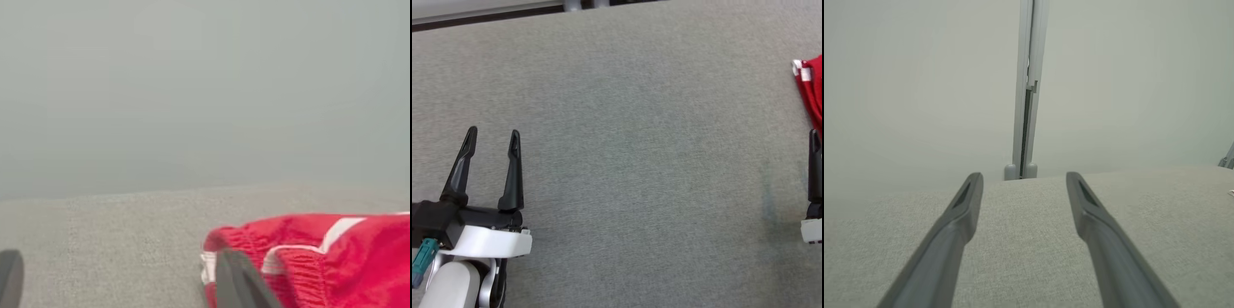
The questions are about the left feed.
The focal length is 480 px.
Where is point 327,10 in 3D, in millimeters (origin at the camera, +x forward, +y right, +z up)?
(692, 153, 184)

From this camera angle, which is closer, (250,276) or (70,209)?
(250,276)

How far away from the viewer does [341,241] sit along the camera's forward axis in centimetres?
24.4

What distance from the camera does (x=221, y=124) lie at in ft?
2.367

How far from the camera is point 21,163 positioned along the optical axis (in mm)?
672

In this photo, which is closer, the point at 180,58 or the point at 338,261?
the point at 338,261

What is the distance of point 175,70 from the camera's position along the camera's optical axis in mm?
673

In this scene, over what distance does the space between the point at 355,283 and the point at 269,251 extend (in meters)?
0.041

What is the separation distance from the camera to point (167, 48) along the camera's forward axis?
65.8 cm

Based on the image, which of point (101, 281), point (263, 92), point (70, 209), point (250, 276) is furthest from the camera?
point (263, 92)

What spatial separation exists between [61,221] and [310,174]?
0.526 m

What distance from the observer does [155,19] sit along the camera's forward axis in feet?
2.102

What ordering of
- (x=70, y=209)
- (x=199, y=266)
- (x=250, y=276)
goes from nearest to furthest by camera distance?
(x=250, y=276) < (x=199, y=266) < (x=70, y=209)

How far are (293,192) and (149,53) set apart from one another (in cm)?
32.6

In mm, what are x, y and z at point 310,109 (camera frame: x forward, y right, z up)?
(745, 145, 61)

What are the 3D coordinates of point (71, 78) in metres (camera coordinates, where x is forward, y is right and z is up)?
(0.641, -0.181, 0.103)

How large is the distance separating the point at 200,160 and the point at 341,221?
48.4cm

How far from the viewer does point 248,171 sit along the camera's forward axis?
76.3 centimetres

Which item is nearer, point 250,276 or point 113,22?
point 250,276

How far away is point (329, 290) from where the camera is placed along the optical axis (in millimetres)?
219

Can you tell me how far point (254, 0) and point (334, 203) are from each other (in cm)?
35.6

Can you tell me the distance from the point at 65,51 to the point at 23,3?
77mm

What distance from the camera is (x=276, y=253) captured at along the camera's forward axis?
231 millimetres
